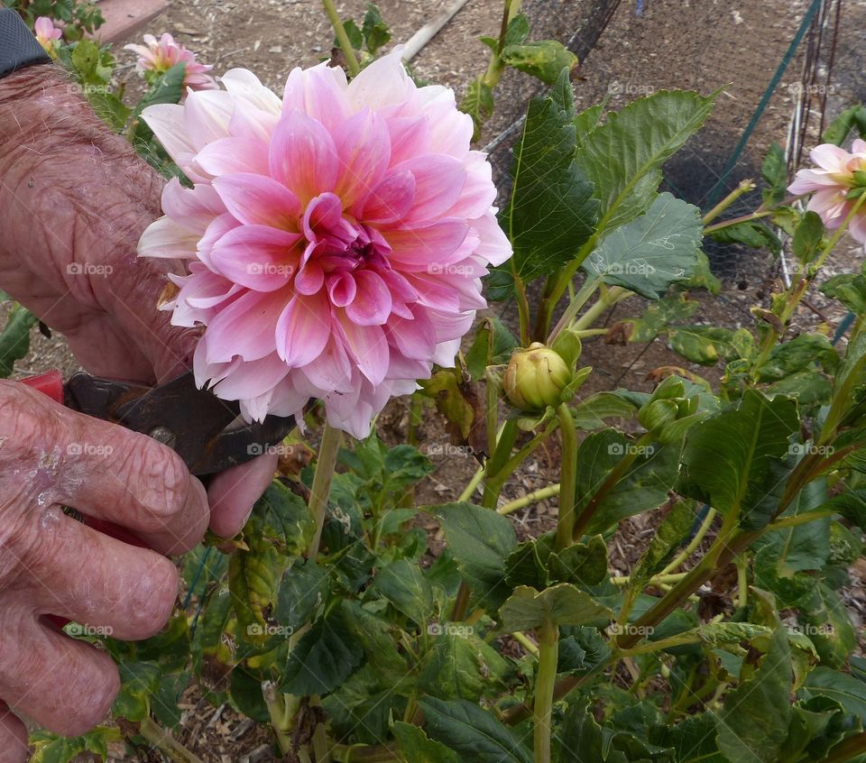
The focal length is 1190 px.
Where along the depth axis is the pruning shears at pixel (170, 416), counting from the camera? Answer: around 54.2 cm
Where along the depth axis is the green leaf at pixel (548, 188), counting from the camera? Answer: around 51.3 cm
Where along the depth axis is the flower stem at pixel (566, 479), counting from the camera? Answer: around 49.8 cm
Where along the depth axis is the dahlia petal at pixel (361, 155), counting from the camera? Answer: around 45.5 cm
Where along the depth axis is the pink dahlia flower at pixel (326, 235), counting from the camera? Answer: around 46.2 cm
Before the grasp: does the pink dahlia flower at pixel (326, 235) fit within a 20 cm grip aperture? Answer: yes
